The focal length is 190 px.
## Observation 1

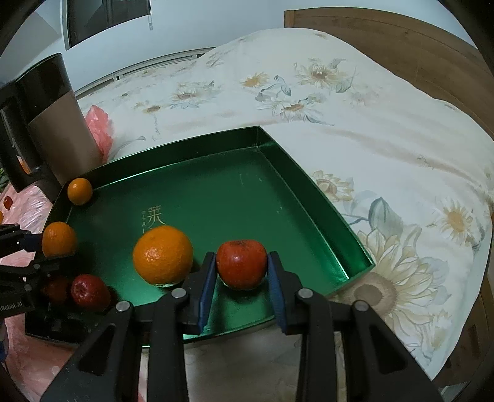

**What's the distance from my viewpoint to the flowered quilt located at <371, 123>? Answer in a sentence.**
I'd estimate 27.6 cm.

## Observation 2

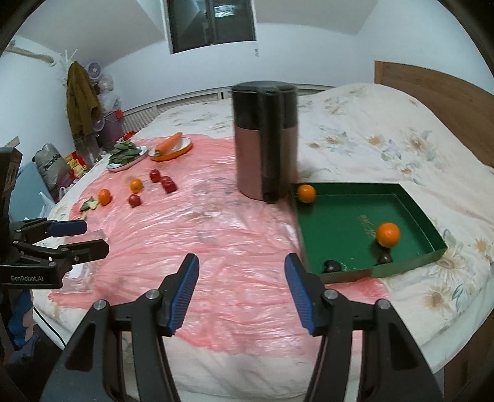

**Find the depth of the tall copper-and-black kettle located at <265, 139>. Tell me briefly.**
27.4 cm or so.

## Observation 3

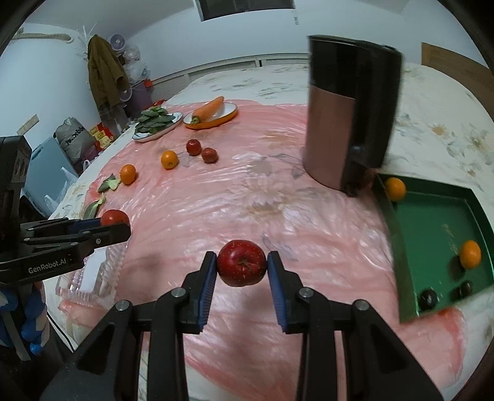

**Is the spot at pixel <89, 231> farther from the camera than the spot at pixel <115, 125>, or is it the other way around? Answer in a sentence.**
The spot at pixel <115, 125> sits farther back.

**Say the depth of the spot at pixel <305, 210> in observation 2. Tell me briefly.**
About 35.2 cm from the camera.

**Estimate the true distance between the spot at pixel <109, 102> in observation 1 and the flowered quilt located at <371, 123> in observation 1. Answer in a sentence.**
I get 87.8 cm.

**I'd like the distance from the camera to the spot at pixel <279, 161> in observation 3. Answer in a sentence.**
It's about 33.5 cm away.

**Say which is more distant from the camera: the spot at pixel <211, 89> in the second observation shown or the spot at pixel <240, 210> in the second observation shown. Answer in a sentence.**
The spot at pixel <211, 89> in the second observation shown lies farther out.

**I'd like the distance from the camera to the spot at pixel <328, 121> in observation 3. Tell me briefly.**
22.7 cm, roughly.

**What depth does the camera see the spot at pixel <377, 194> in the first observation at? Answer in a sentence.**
It's roughly 17.5 cm from the lens.

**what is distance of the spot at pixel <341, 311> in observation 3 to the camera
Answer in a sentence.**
That's 6.5 cm.

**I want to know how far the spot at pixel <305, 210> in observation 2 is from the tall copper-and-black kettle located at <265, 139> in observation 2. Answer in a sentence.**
I get 16.0 cm.

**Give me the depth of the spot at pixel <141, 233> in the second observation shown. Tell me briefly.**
About 33.3 cm.

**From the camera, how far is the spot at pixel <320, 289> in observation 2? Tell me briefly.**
Approximately 7.9 cm.

